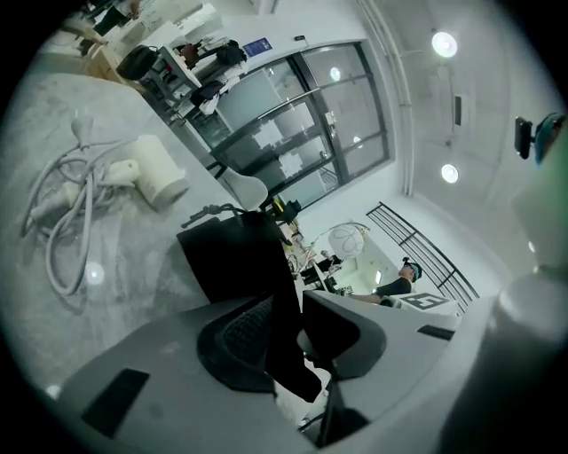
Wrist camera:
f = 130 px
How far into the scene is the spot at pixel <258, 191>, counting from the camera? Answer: 4 feet or so.
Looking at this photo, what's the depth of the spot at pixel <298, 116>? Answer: Approximately 8 feet.
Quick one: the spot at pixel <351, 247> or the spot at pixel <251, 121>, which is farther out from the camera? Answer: The spot at pixel <251, 121> is further away.
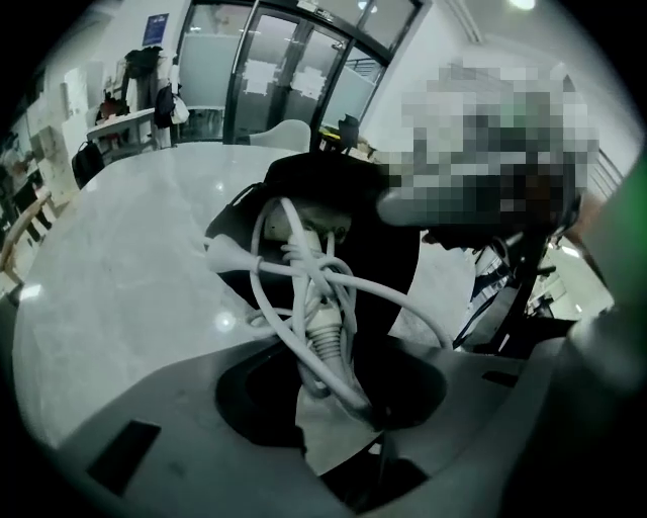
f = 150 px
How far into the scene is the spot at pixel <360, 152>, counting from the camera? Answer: 7 feet or so.
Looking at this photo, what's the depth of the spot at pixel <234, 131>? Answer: Approximately 6 feet.
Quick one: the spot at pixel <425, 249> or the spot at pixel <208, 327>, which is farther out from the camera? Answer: The spot at pixel <425, 249> is further away.
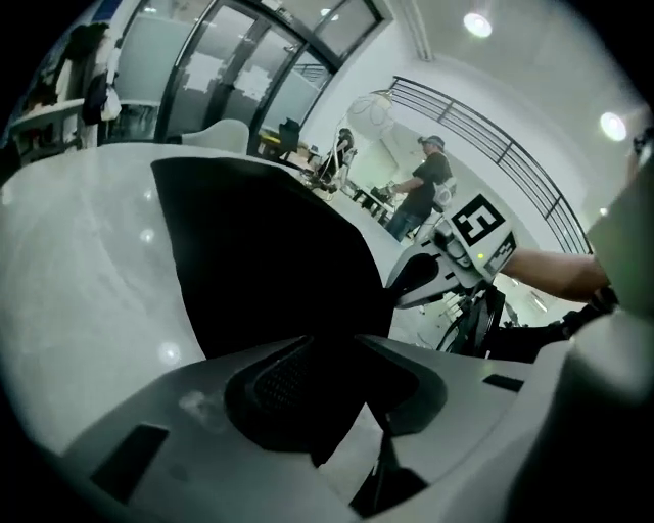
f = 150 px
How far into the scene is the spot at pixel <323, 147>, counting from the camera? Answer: 10 feet or so.
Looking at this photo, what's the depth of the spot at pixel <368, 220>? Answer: Approximately 2 feet.
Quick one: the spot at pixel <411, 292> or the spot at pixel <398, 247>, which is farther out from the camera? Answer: The spot at pixel <398, 247> is further away.
